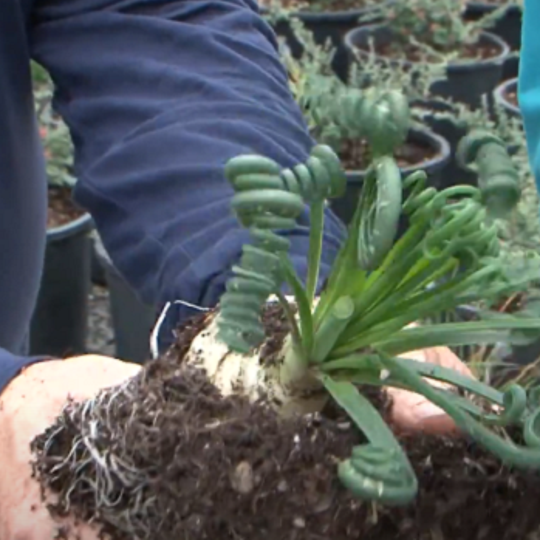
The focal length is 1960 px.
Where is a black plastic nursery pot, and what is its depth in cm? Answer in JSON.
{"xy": [457, 73], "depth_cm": 347.0}
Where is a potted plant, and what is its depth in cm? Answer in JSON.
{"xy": [61, 240], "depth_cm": 264.0}
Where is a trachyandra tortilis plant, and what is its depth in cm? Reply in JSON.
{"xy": [406, 299], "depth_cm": 119.6}
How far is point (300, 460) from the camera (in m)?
1.17
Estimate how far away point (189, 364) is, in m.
1.24
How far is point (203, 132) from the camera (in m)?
1.47
